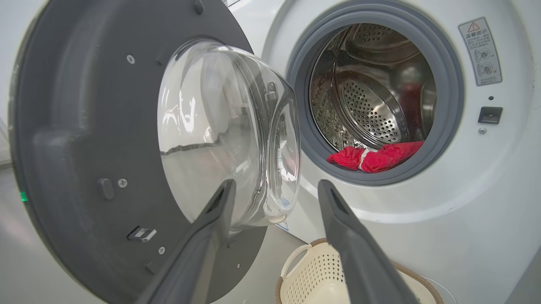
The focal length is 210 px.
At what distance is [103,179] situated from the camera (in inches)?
5.93

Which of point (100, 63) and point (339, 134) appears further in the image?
point (339, 134)

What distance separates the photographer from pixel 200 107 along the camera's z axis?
0.219 meters

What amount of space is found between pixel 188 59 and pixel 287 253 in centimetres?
64.2

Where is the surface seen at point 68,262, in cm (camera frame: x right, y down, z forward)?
(-14.8, 6.9, 14.6)

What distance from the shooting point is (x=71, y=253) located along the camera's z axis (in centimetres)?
14.4

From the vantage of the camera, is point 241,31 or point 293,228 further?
point 293,228

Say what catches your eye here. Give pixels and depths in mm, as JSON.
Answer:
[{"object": "basket", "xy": [313, 274], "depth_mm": 553}, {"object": "warning label", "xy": [480, 50], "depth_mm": 237}]

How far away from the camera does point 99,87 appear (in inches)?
6.00

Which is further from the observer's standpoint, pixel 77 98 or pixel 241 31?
pixel 241 31

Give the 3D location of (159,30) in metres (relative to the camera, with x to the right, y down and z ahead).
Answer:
(-0.109, -0.137, 0.200)

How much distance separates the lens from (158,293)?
5.6 cm

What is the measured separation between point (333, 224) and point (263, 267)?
0.660 m

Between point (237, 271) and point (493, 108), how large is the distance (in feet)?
1.419

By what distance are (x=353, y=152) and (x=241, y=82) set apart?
344 mm

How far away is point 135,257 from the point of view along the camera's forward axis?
0.566ft

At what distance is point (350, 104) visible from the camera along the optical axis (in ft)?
2.510

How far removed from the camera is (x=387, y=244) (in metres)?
0.446
